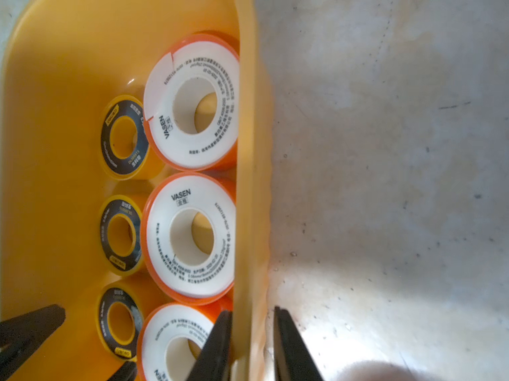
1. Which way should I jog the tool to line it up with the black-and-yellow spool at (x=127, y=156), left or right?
Left
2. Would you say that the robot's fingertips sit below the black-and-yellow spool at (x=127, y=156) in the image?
Yes
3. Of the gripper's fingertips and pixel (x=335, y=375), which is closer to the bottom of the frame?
Pixel (x=335, y=375)
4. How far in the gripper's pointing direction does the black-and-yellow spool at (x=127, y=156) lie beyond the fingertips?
0.095m
